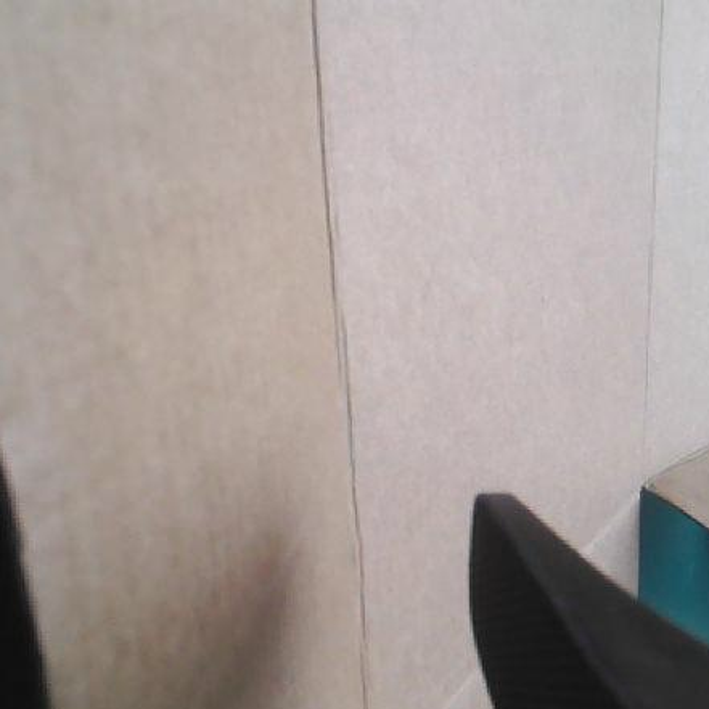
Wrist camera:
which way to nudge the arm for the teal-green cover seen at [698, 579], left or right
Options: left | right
right
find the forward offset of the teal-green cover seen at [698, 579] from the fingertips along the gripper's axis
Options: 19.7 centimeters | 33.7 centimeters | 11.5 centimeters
19.7 centimeters
